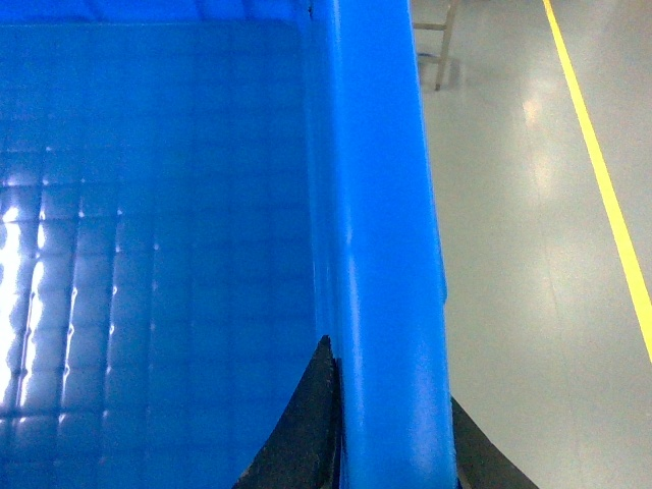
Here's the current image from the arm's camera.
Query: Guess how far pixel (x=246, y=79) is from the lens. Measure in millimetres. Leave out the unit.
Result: 248
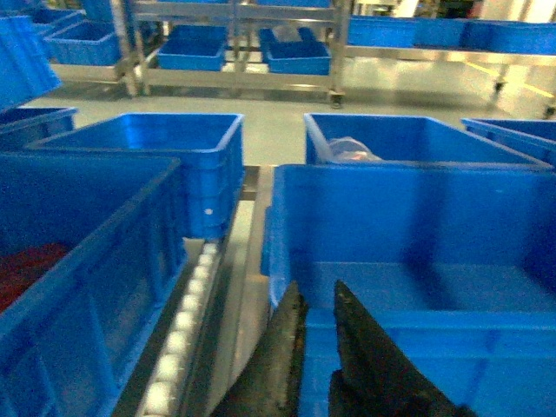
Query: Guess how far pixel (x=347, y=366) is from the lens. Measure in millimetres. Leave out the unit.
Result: 77
